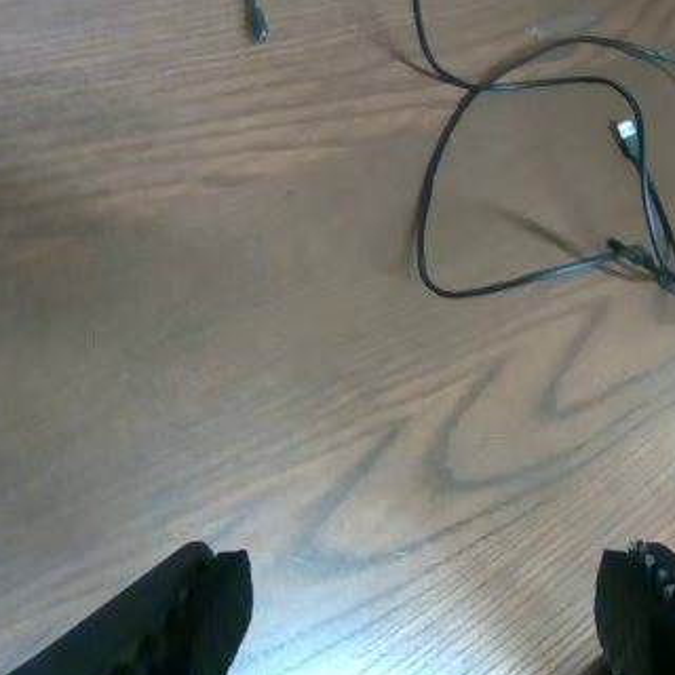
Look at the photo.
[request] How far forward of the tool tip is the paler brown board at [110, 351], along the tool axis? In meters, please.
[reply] 0.268m
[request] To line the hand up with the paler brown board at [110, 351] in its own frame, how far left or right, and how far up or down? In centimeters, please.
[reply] 17.6cm left, then 10.1cm down
